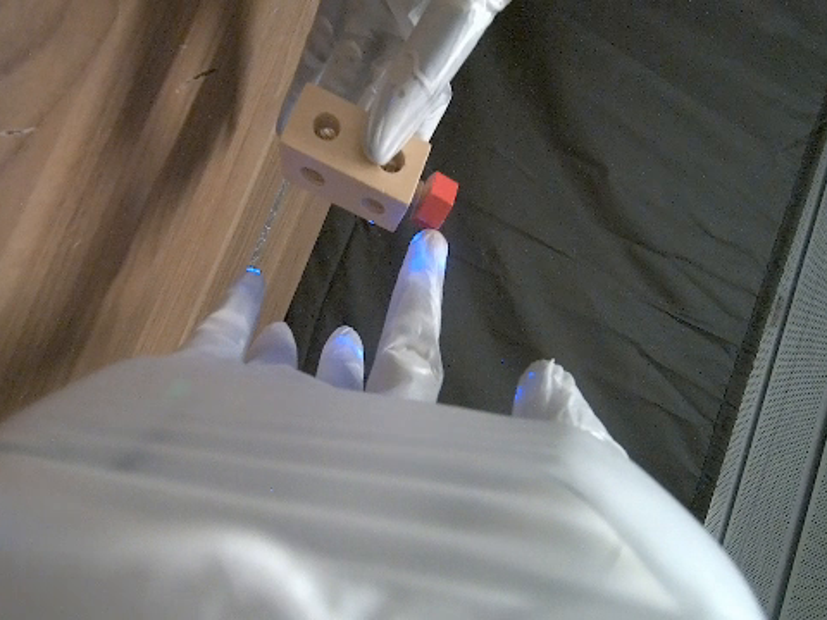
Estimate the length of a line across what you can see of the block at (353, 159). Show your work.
True size ≈ 5.9 cm
Endpoints: (288, 125), (414, 191)
Apparent size = √((414 − 288)² + (191 − 125)²) = 142 px
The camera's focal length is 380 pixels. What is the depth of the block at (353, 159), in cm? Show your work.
Depth = focal length × true size / apparent size = 380 × 5.9 / 142 = 15.8 cm
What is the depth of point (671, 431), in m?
0.687
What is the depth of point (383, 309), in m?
0.665
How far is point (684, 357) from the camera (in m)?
0.698
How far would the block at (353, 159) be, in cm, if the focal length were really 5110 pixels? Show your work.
Depth = focal length × true size / apparent size = 5110 × 5.9 / 142 = 212.3 cm
